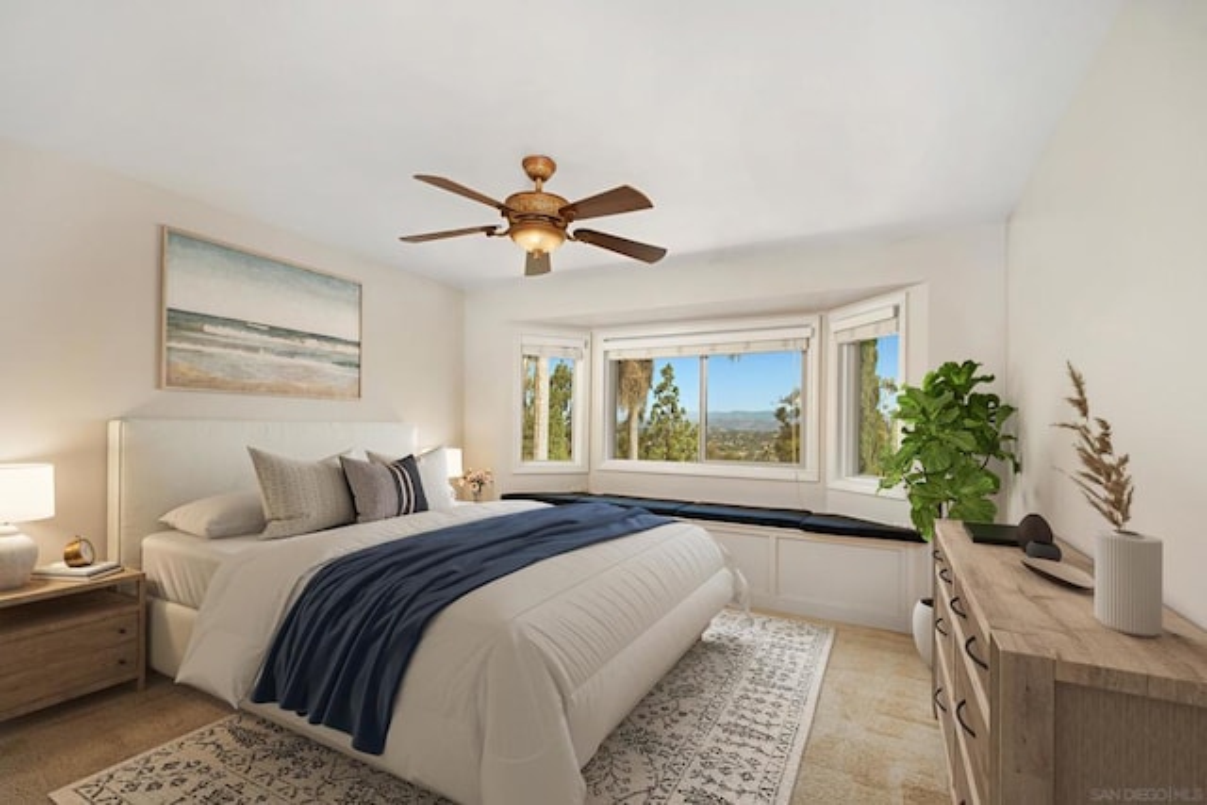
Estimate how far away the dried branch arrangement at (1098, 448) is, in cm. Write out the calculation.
Edges: (1068, 362), (1124, 532)
True size ≈ 39.9 cm
Apparent size = √((1124 − 1068)² + (532 − 362)²) = 179 px
Focal length ≈ 570 px
Depth = focal length × true size / apparent size = 570 × 39.9 / 179 = 127.1 cm
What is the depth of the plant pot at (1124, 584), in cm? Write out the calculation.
Edges: (1128, 531), (1128, 635)
True size ≈ 21.2 cm
Apparent size = 635 − 531 = 104 px
Depth = focal length × true size / apparent size = 570 × 21.2 / 104 = 116.2 cm
